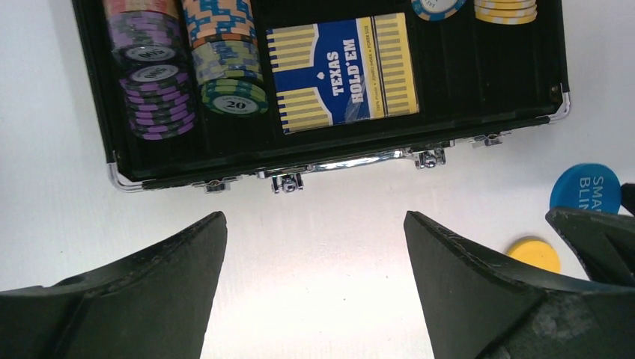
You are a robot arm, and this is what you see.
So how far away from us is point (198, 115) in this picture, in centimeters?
19.9 cm
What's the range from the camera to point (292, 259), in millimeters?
244 mm
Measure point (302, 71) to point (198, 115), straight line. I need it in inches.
2.8 in
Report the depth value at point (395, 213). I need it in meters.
0.250 m
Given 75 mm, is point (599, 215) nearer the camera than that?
no
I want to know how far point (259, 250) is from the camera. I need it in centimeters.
24.0 cm
